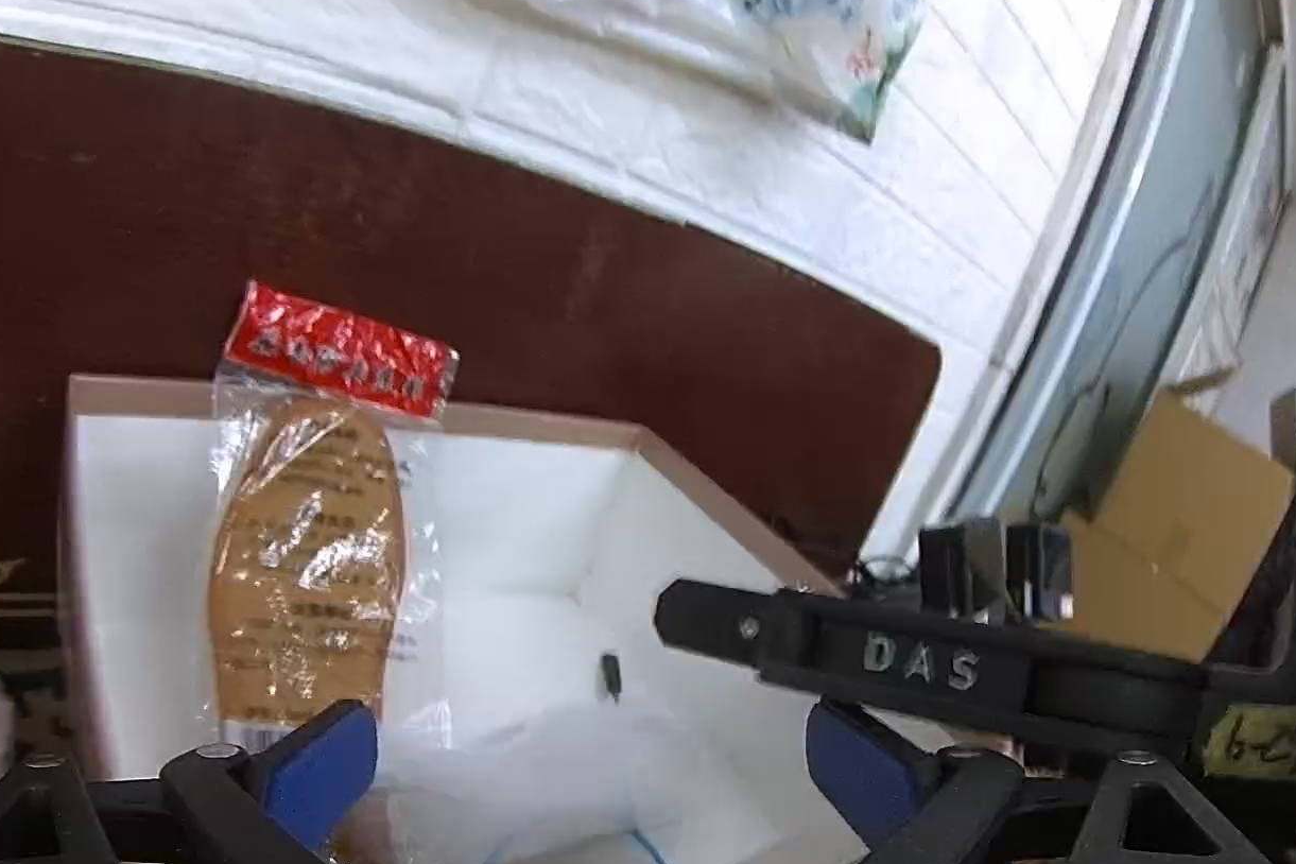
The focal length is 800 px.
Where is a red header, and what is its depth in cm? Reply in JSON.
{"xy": [300, 342], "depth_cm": 30.2}
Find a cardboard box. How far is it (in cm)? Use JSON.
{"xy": [1186, 523], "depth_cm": 104.2}
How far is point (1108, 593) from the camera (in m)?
1.13
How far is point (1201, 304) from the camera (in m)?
1.29
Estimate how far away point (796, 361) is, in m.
0.51
